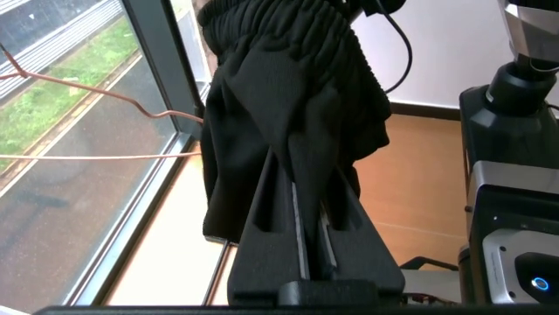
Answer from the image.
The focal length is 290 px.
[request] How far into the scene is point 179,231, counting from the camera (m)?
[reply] about 1.336 m
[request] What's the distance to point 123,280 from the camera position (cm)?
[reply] about 118.0 cm
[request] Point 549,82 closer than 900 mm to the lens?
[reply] yes
